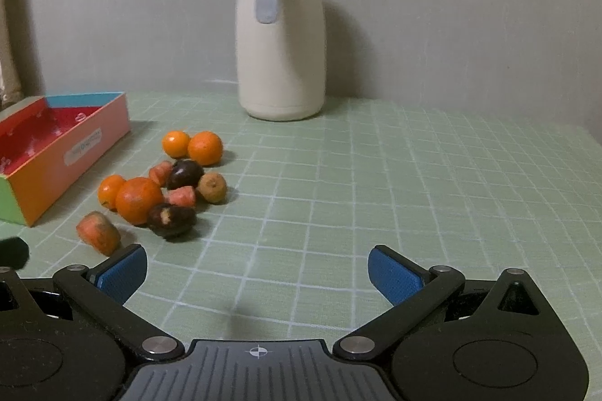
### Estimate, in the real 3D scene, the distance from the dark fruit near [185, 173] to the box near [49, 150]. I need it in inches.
distance from the dark fruit near [185, 173] to the box near [49, 150] is roughly 5.8 inches

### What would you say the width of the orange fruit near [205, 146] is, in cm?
Edge to edge, the orange fruit near [205, 146] spans 3.8 centimeters.

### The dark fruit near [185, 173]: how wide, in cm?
To fit around the dark fruit near [185, 173], the fingers should spread 2.7 centimeters.

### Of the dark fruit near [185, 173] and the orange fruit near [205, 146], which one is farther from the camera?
Depth comparison of the orange fruit near [205, 146] and the dark fruit near [185, 173]: the farther is the orange fruit.

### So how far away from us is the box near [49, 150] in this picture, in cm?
The box near [49, 150] is at a depth of 30.0 centimeters.

